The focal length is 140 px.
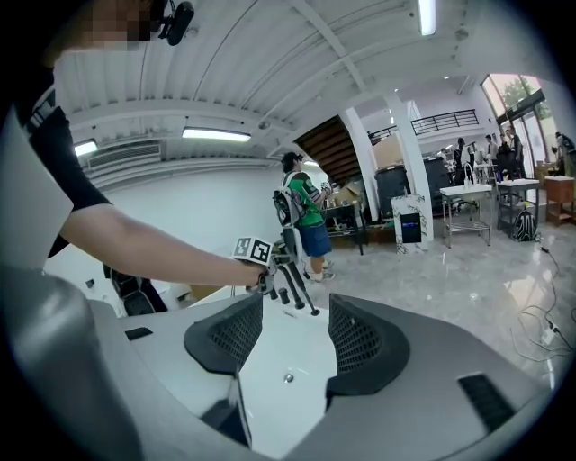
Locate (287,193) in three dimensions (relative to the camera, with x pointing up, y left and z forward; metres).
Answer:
(0.380, 0.081, 1.339)

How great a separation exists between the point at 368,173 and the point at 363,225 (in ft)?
3.471

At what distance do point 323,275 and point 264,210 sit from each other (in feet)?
8.938

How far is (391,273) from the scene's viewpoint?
1.462 m

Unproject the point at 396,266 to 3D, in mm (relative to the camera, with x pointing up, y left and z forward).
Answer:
(-479, -1333, 1529)

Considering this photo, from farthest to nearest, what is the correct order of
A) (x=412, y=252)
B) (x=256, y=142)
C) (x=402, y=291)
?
(x=256, y=142) → (x=412, y=252) → (x=402, y=291)

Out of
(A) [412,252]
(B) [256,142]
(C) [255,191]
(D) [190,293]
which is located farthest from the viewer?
(C) [255,191]

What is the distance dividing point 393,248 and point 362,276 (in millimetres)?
911

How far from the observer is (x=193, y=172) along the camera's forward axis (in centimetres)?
241.9

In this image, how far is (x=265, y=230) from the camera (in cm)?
394.7

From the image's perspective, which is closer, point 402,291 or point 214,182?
point 402,291

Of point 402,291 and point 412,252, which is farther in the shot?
point 412,252

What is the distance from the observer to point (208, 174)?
2801 millimetres

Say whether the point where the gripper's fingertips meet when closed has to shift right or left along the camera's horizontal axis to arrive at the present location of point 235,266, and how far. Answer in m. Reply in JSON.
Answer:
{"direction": "left", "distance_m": 0.130}

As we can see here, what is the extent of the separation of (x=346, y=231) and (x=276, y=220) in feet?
7.976

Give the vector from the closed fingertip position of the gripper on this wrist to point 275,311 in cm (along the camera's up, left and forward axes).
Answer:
(-41.4, 10.8, 61.2)

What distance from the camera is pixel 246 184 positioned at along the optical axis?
3.544 meters

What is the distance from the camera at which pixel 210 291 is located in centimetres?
208.5

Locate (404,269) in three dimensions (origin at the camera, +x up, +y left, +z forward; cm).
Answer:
(-49.0, -137.0, 141.0)

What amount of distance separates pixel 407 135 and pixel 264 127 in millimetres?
2333

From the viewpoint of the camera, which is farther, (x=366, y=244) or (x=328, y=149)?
(x=328, y=149)

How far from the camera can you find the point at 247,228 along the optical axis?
3528 mm

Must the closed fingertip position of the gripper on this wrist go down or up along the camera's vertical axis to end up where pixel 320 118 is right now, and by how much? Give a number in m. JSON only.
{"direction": "up", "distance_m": 2.298}

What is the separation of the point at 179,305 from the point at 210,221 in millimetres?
1932

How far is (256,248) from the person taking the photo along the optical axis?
1.089 ft

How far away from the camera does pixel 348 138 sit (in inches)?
112.37

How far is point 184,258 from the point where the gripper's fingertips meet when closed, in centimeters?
21.7
